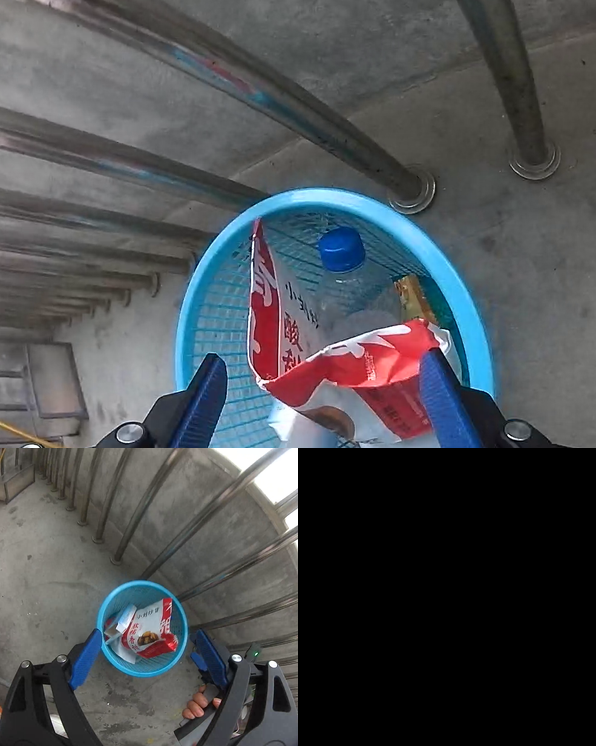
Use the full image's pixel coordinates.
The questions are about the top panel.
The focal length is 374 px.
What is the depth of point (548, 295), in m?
0.32
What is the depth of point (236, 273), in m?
0.30
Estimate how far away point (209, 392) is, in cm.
9.8
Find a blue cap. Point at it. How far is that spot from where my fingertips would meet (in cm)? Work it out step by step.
Where the fingertips would meet: at (324, 369), depth ≈ 12.9 cm
Blue cap: at (341, 249), depth ≈ 25.0 cm
Ahead = object depth − fingertip depth = 25.0 − 12.9 = 12.1 cm
Right of the fingertips ≈ 1.2 cm
Down from the fingertips ≈ -4.8 cm
Straight-line distance = √(ahead² + right² + down²) = √(12.1² + 1.2² + (-4.8)²) = 13.1 cm
